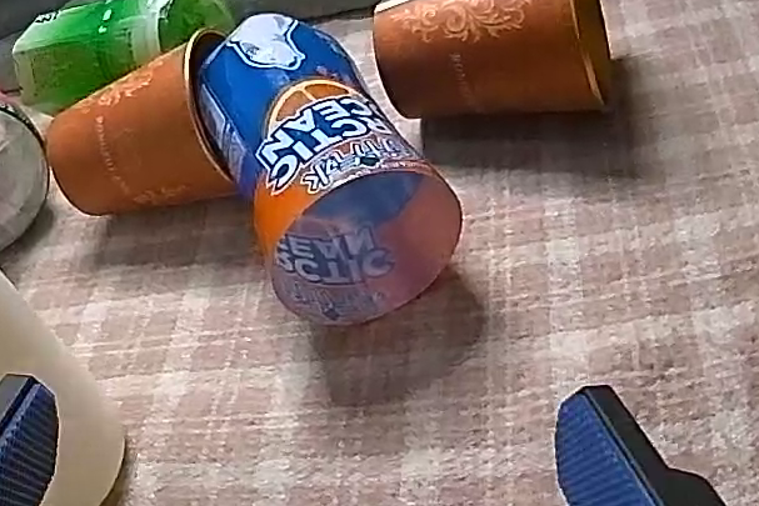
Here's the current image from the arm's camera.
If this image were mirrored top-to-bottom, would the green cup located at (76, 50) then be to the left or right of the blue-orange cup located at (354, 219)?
Left
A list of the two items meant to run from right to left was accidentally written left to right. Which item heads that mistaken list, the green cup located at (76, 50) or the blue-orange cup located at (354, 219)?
The green cup
